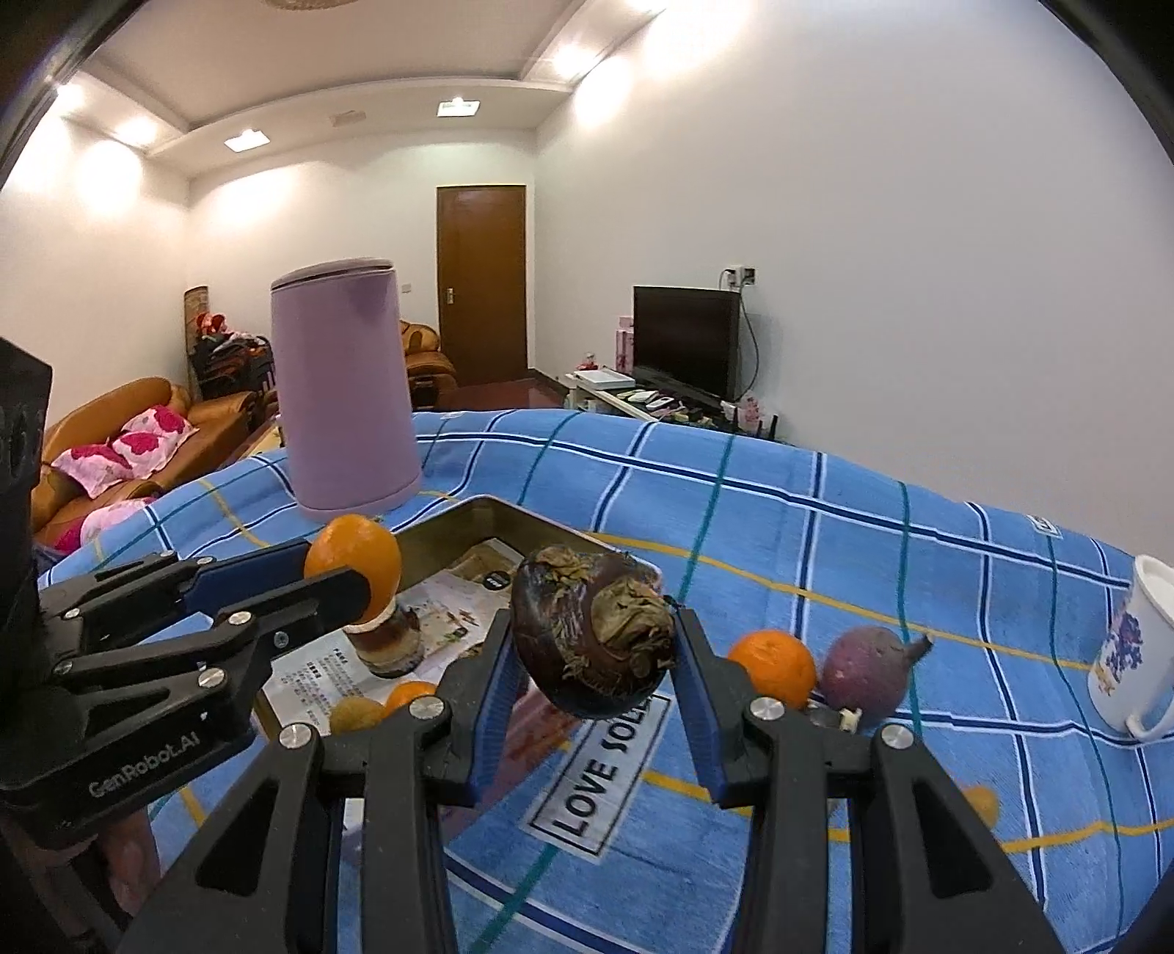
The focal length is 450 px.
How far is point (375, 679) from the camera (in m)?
0.209
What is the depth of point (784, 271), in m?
1.409
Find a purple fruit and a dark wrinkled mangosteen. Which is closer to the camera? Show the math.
Purple fruit: at (870, 668), depth ~ 17.0 cm
Dark wrinkled mangosteen: at (591, 635), depth ~ 9.5 cm
Comparison: 9.5 < 17.0
Closer: dark wrinkled mangosteen
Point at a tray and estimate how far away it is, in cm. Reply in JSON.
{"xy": [514, 514], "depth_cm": 29.4}
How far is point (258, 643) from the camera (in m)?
0.091
